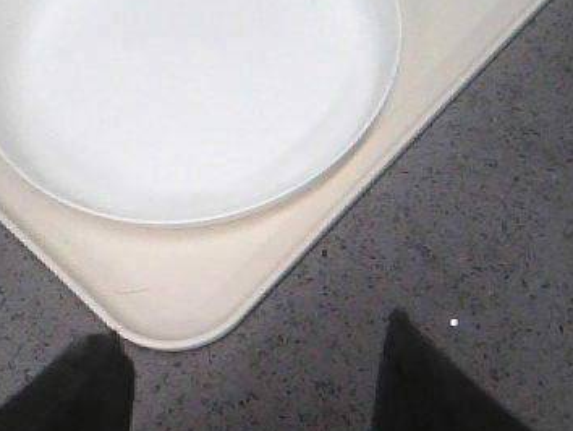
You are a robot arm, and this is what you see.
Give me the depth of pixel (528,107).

approximately 0.334 m

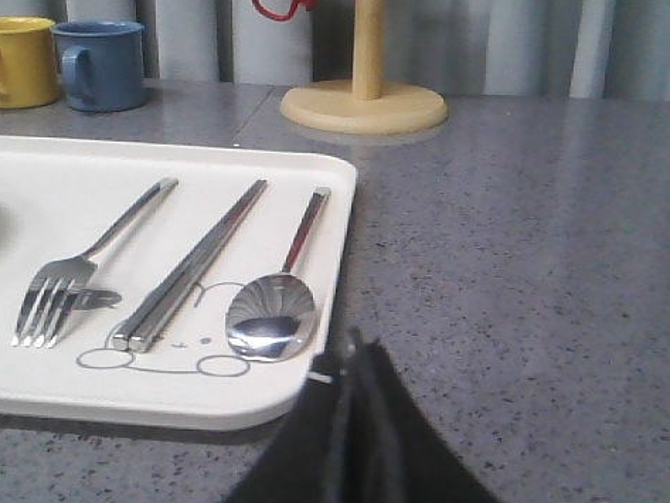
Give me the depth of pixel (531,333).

approximately 0.300 m

